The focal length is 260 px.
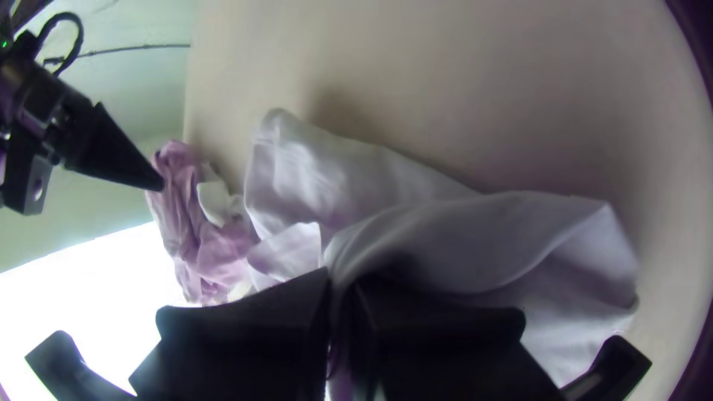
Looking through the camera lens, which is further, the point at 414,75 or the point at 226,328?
the point at 414,75

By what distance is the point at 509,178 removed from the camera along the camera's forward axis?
0.123 m

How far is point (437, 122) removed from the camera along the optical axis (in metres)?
0.145

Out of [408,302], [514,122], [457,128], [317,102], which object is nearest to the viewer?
[408,302]

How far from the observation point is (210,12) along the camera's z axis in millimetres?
315

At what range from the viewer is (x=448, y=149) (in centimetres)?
14.5

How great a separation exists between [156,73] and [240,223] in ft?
3.915

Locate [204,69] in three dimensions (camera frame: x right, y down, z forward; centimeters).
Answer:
(-23.2, -23.6, 35.5)

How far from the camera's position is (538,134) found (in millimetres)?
105

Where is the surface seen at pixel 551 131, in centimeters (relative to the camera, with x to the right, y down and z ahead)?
(11.5, -4.0, 9.9)

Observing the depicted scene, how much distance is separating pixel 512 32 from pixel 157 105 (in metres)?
1.478

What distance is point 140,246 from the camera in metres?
0.707

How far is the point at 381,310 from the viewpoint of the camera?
0.057m

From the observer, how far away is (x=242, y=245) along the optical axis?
30.2cm

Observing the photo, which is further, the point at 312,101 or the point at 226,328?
the point at 312,101

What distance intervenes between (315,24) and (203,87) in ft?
0.929

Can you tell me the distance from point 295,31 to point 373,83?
4.33 inches
